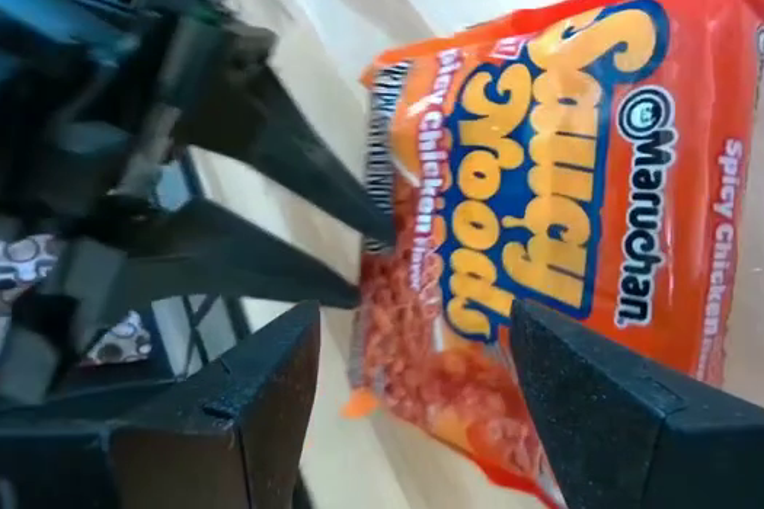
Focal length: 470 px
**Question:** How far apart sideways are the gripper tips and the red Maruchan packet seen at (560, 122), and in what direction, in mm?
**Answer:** Roughly 33 mm to the right for the red Maruchan packet seen at (560, 122).

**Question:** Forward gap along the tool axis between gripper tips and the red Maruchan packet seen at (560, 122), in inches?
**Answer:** The red Maruchan packet seen at (560, 122) is 0.8 in ahead.

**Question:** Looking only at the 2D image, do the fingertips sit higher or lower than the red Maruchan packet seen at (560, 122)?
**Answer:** The fingertips are lower in the 2D image.

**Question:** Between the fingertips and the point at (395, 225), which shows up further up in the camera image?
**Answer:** In the camera image, the point at (395, 225) appears further up.

